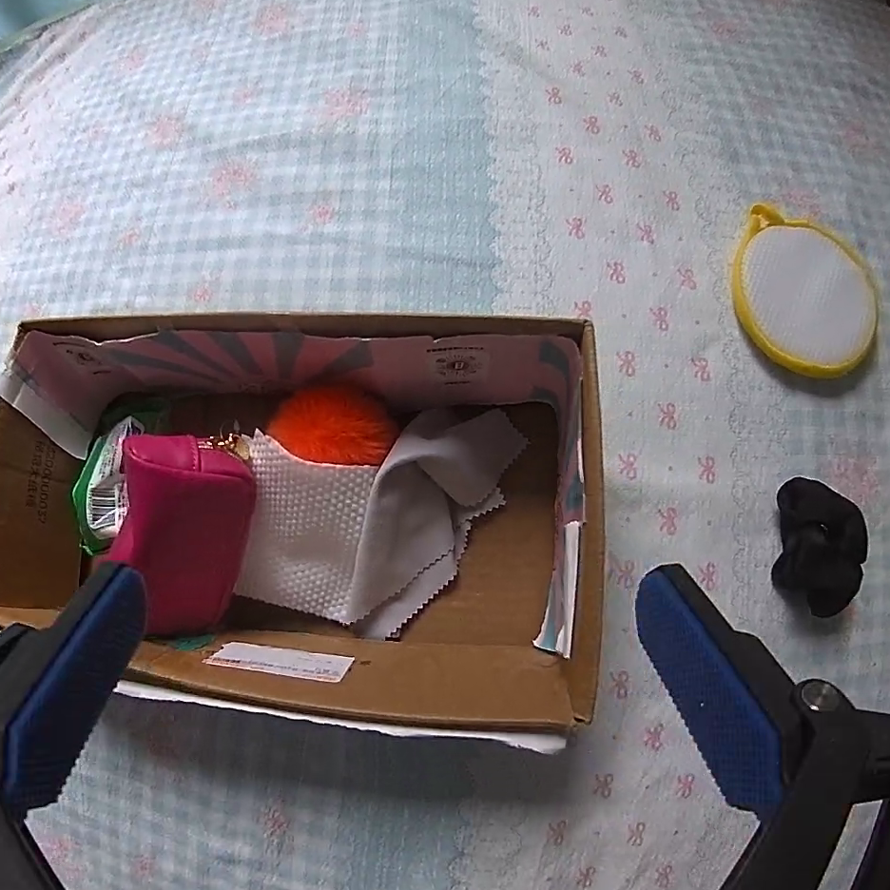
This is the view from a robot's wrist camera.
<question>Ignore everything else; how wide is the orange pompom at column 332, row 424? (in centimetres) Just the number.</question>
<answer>4.2</answer>
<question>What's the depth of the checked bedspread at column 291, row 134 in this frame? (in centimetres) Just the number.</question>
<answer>41.8</answer>
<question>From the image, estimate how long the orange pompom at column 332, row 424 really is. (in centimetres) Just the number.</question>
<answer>6.5</answer>
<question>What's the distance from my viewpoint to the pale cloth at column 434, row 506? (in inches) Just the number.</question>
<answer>11.8</answer>
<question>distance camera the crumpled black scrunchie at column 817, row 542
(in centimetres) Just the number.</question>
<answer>23.6</answer>
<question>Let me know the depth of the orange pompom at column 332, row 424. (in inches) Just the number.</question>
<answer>11.0</answer>
